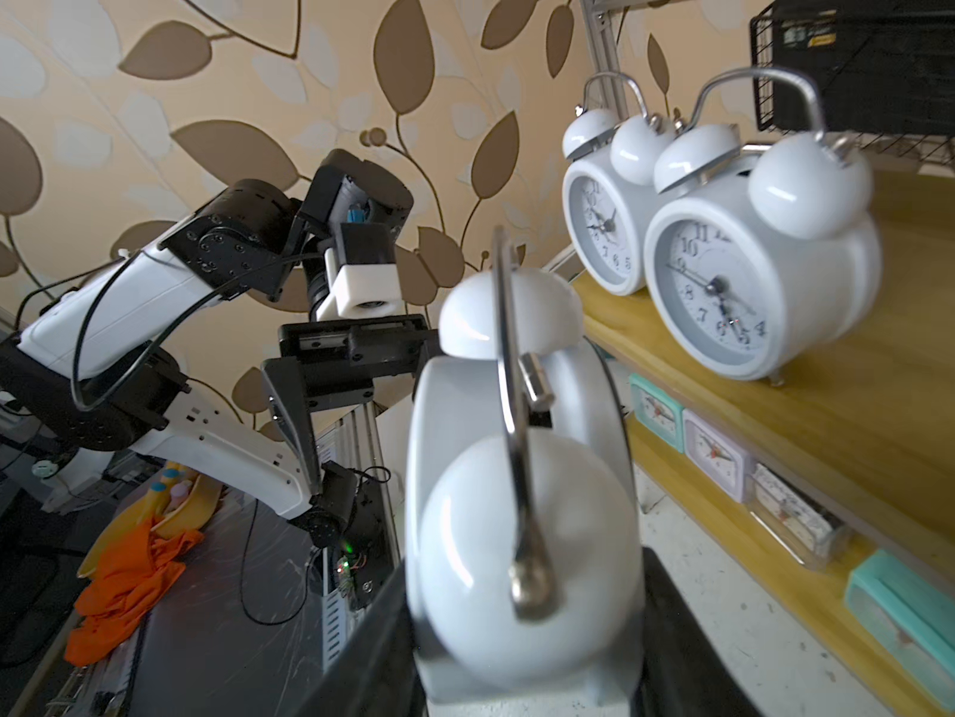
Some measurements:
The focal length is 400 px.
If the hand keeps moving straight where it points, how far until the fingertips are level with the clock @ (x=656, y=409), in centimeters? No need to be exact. 24 centimeters in the pointing direction.
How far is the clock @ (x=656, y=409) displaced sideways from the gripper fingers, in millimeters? Around 120 millimeters right.
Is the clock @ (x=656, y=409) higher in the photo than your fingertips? Yes.
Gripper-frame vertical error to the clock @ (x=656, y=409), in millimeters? It's 118 millimeters down in the gripper's frame.
